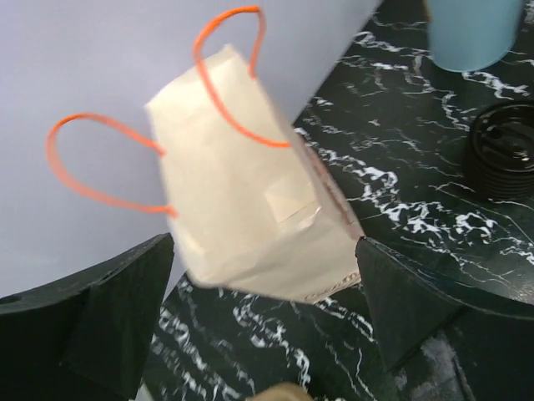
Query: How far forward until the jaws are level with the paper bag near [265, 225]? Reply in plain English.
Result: The axial distance from the jaws to the paper bag near [265, 225] is 5.7 cm.
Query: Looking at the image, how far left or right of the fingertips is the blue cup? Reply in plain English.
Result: To line the gripper up with the blue cup, it needs to move 25.4 cm to the right.
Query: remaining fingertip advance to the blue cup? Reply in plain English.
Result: The along-axis distance from the fingertips to the blue cup works out to 34.3 cm.
